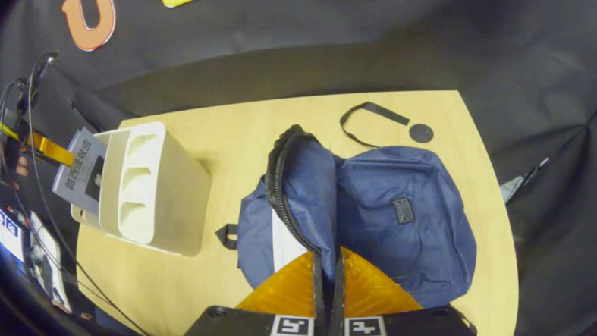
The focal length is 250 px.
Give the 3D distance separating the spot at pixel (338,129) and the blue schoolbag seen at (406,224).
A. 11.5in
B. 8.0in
A.
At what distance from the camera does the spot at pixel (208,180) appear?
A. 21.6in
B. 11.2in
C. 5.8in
A.
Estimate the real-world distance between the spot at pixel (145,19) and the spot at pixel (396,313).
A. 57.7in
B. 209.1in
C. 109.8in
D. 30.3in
D.
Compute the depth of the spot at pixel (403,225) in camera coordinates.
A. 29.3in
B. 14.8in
B.
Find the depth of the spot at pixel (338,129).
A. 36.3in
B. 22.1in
B.
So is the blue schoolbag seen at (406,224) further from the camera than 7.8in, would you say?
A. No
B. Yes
B.
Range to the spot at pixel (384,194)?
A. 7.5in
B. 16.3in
B.
